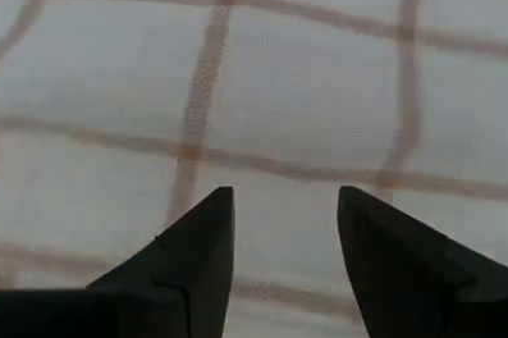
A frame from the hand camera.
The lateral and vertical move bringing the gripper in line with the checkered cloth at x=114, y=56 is 61 mm to the left and 32 mm up.
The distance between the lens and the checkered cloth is 150 mm.
